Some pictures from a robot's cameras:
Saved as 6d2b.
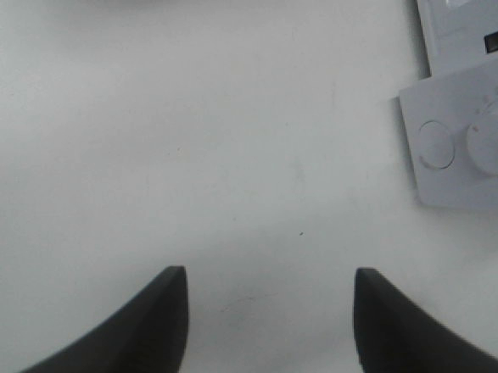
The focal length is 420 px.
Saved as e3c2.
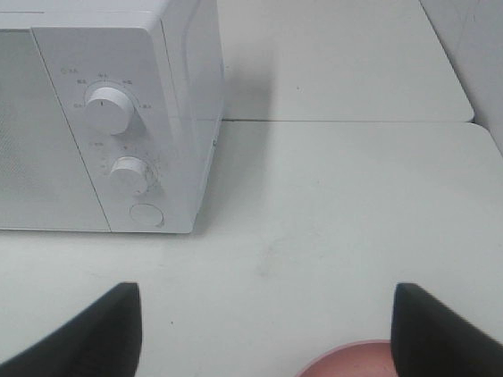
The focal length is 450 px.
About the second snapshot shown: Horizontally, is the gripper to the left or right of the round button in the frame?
right
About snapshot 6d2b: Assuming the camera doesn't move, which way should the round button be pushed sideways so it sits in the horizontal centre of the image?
left
